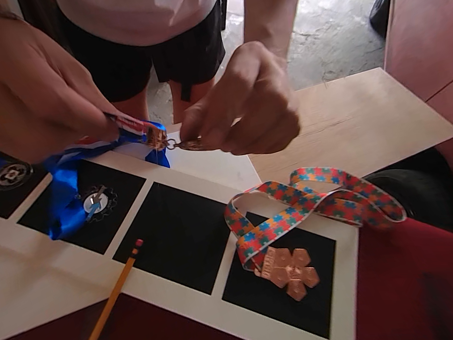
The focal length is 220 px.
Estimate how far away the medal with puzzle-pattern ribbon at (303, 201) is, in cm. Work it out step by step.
Edges: (243, 269), (384, 191)
Real size: about 20.3 cm
Apparent size = sqrt((384 - 243)^2 + (269 - 191)^2) = 161 px
Depth = focal length * real size / apparent size = 220 * 20.3 / 161 = 27.7 cm
